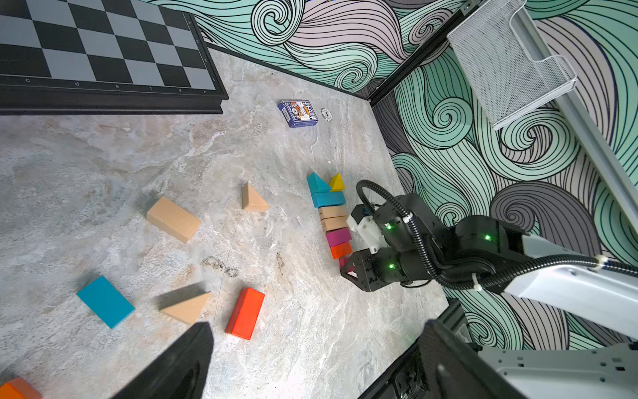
What's the span of the teal block at (100, 295) along its longest direction? -> 4.9 centimetres
For a two-finger grasp, how wide is the red block at (242, 322)? -> 3.4 centimetres
